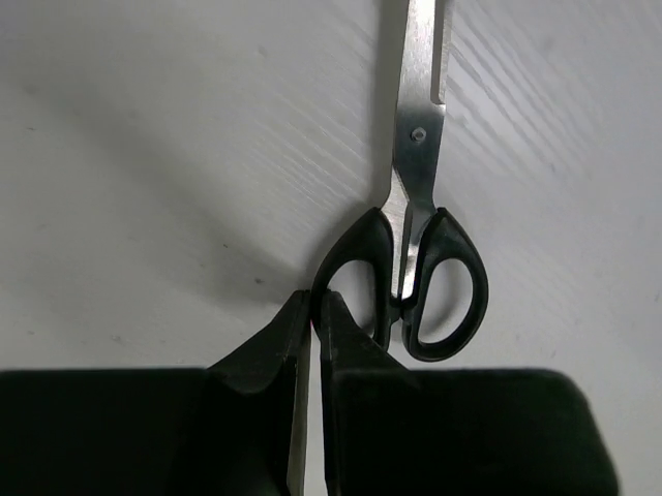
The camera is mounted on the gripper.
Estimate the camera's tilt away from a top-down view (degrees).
25 degrees
